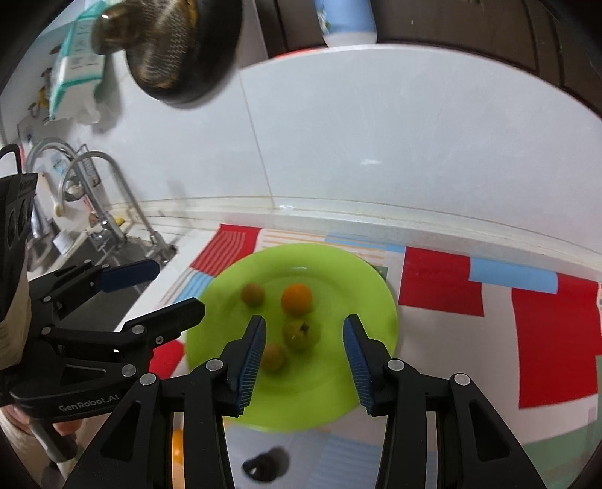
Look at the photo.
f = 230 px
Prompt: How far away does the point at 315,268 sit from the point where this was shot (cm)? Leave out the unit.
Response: 26.7

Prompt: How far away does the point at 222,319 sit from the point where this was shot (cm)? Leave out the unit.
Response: 24.0

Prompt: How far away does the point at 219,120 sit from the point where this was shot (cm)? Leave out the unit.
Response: 25.3

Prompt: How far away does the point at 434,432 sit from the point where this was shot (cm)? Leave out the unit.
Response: 12.6

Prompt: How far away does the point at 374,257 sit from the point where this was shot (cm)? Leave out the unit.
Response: 26.5

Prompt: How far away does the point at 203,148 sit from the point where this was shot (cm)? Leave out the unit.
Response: 29.6

